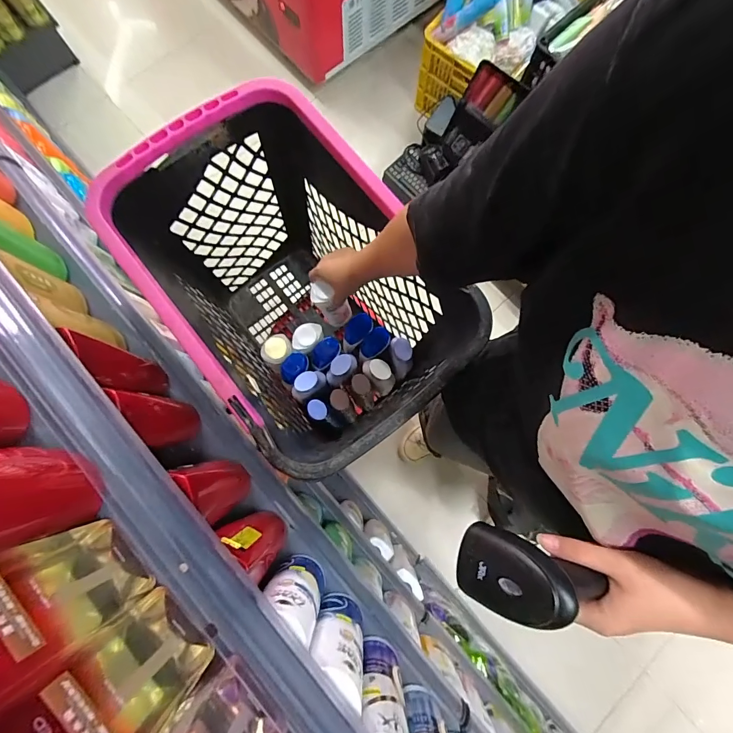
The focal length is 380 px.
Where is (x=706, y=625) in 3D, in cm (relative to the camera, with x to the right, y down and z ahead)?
(26.7, 20.3, 29.9)

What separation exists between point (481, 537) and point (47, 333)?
0.415 metres

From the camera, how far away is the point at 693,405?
213mm

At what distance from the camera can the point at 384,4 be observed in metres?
1.477

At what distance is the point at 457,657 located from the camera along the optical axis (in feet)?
2.797

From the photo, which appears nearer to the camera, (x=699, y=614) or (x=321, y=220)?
(x=699, y=614)

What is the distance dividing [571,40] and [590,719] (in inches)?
82.81

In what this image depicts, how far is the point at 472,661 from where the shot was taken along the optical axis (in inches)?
34.86

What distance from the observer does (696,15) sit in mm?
148

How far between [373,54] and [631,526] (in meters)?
1.875

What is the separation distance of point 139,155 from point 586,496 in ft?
2.342

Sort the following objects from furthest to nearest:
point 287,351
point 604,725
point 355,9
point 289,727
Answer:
1. point 355,9
2. point 604,725
3. point 287,351
4. point 289,727

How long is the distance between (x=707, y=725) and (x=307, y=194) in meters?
2.141

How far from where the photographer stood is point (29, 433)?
275 millimetres

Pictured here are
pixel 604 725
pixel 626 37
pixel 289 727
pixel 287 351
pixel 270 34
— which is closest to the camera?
pixel 626 37

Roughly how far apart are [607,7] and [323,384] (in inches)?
58.24

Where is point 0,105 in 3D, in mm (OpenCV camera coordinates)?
(-1056, -752, 1098)

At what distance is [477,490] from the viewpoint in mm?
1378

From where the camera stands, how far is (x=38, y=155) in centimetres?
105.1

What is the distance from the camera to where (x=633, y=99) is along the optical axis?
0.573 ft

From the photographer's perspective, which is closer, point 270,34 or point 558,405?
point 558,405

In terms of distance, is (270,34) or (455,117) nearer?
(455,117)

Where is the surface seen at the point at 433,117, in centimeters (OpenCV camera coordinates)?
(23.3, -86.5, 132.2)
